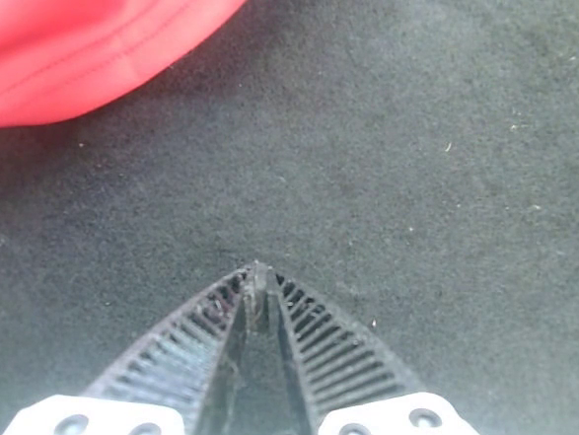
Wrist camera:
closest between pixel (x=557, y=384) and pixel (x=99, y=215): pixel (x=557, y=384)
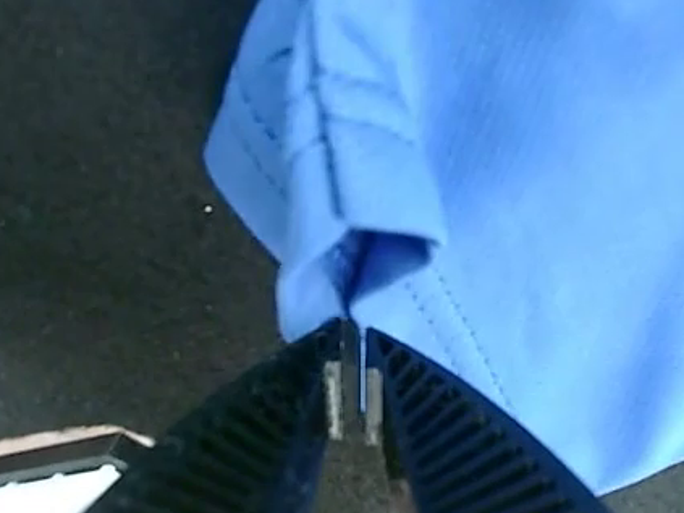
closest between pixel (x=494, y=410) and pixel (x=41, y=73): pixel (x=494, y=410)
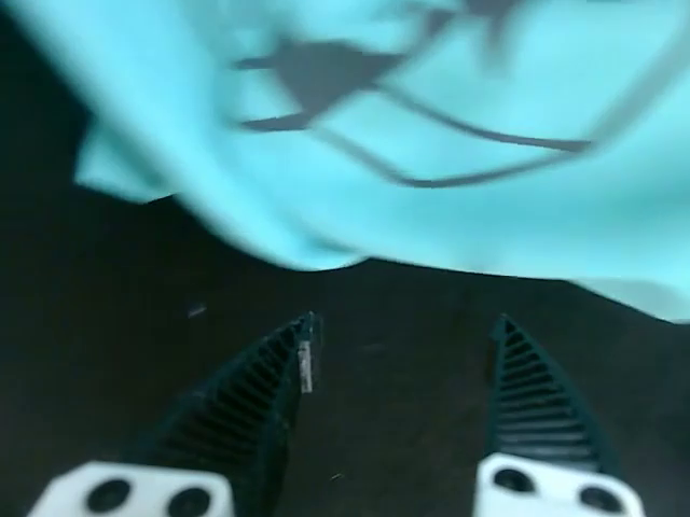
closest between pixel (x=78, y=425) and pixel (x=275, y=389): pixel (x=275, y=389)
